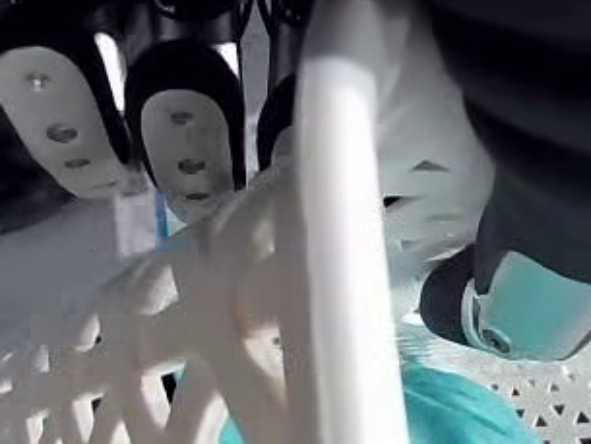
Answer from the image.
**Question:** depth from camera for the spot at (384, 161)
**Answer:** 8.3 cm

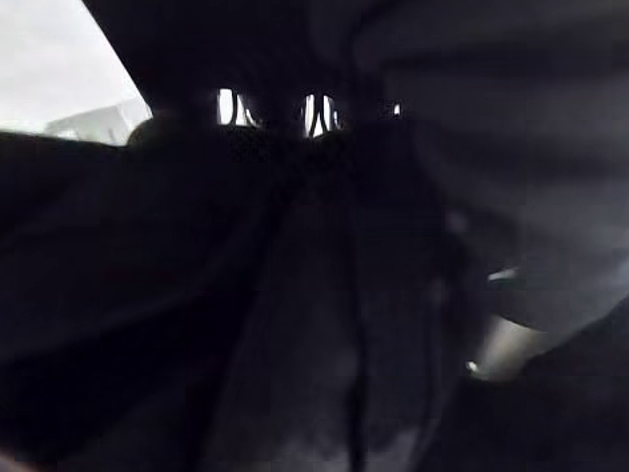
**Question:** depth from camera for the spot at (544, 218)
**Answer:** 5.7 cm

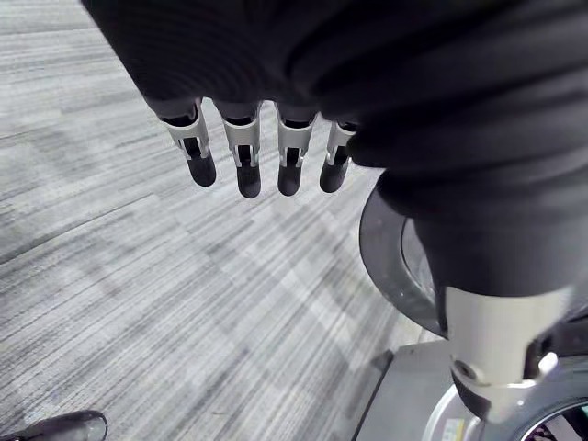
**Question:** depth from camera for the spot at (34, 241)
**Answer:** 49.6 cm

